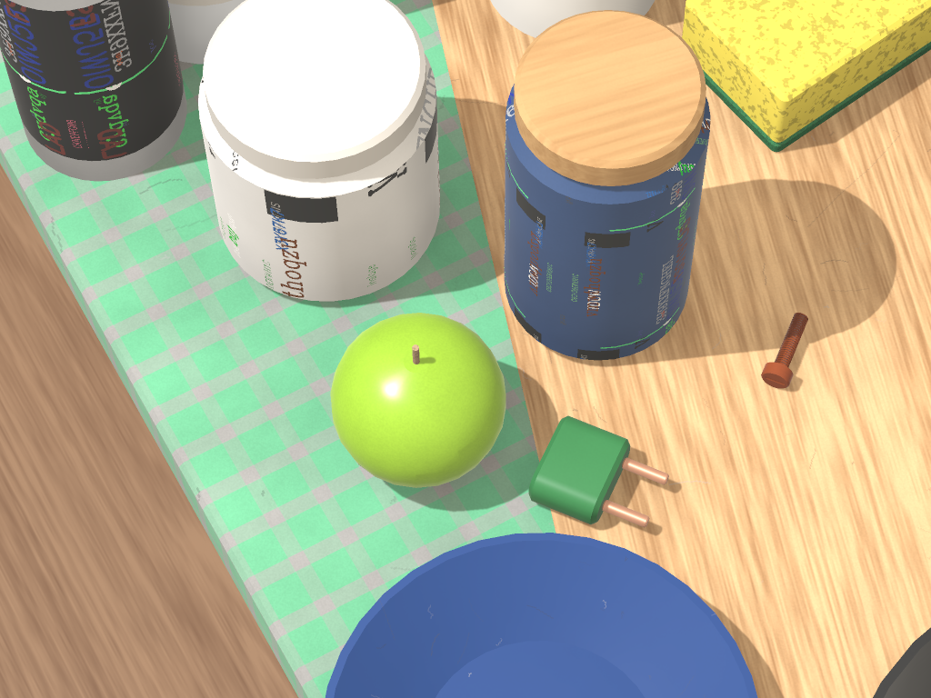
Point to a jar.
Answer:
(603, 183)

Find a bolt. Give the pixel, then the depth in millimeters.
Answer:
(787, 349), 957 millimeters

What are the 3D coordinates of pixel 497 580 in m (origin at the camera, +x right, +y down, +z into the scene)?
(0.012, 0.083, 0.903)

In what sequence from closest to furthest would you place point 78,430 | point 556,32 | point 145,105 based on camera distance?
point 556,32 → point 145,105 → point 78,430

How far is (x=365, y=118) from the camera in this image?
0.898m

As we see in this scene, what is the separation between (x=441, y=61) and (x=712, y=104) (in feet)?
0.369

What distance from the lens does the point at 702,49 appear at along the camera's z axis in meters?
1.010

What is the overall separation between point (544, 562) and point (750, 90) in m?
0.218

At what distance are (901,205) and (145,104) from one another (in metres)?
0.301

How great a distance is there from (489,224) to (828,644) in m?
0.216

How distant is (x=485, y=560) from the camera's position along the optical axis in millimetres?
902

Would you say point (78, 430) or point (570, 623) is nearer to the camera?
point (570, 623)

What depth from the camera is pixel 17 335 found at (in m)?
1.668

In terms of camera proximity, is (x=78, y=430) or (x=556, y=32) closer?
(x=556, y=32)

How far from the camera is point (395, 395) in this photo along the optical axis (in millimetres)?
894

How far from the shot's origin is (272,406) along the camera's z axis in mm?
957

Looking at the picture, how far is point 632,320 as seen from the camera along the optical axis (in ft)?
3.067

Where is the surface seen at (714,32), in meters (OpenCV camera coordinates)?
(0.098, -0.125, 0.993)

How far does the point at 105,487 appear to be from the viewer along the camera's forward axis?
1613 mm
